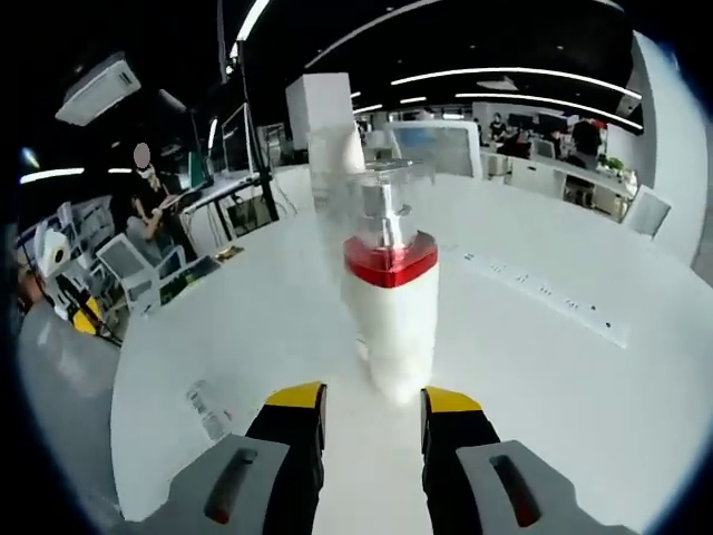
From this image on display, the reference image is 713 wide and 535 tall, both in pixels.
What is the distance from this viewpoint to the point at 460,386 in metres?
0.17

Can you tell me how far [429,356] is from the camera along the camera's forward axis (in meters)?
0.14

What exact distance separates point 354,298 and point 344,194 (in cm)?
5.2

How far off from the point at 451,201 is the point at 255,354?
0.56 meters

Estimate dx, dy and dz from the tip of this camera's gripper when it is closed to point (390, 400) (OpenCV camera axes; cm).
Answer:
(0.3, 4.1, 4.2)

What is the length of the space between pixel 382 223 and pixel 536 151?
13.005ft

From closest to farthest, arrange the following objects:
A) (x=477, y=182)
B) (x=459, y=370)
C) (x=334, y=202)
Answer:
(x=334, y=202) → (x=459, y=370) → (x=477, y=182)

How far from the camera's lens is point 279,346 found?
0.751 ft

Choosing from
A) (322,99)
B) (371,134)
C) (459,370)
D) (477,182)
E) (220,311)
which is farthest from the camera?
(322,99)

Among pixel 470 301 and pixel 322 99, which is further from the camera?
pixel 322 99

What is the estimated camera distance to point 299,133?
153.39 inches

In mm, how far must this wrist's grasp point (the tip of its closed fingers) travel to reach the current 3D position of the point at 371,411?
61

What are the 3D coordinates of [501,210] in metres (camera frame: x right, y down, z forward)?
(0.313, -0.166, 0.491)

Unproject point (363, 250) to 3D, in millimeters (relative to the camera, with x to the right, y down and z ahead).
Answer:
(-3, -12, 102)

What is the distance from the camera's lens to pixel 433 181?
777mm

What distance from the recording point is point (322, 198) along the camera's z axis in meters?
0.13

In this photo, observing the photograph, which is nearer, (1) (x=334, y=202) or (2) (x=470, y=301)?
(1) (x=334, y=202)

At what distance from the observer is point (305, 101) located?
332.9cm

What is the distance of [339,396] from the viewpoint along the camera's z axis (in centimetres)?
17.7

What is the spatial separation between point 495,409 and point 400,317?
0.12 m

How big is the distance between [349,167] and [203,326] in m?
0.30

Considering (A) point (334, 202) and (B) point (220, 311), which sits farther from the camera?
(B) point (220, 311)

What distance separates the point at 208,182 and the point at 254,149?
0.96 m

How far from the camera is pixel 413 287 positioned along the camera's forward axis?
10.2cm

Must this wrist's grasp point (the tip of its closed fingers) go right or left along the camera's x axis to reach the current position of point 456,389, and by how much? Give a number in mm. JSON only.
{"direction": "right", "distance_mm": 57}

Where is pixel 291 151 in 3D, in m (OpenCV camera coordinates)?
(-1.714, -2.727, 4.281)

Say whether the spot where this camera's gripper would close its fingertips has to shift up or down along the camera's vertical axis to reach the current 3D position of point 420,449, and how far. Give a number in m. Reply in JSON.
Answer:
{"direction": "down", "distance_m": 0.065}
